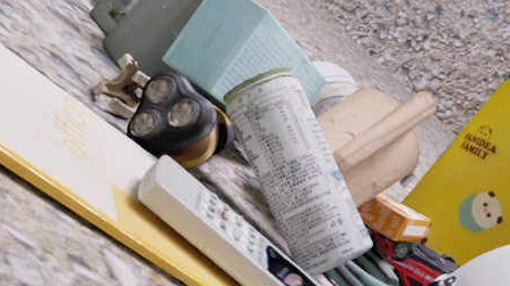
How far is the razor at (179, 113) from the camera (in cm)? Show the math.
Edge pixels: (143, 85), (223, 149)
Real size across the view ≈ 7.5 cm
Size in pixels = √((223 - 143)² + (149 - 85)²) = 102 px
Focal length ≈ 1050 px
Depth = focal length · real size / size in pixels = 1050 · 7.5 / 102 = 77.2 cm
